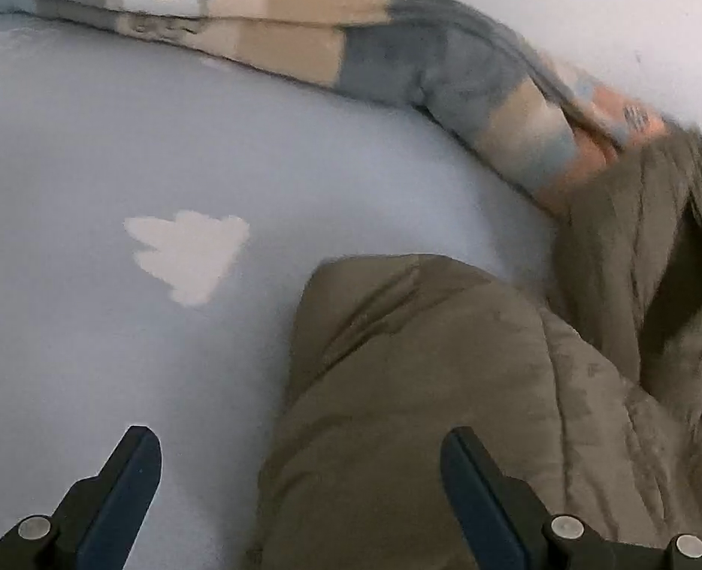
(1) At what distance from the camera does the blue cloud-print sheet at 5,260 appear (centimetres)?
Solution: 22.3
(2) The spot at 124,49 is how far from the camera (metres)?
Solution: 0.430
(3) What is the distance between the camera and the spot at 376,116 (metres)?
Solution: 0.498
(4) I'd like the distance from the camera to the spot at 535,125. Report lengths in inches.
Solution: 17.7
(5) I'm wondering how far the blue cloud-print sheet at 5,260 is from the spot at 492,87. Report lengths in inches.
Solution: 18.5
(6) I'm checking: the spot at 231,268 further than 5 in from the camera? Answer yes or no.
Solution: yes
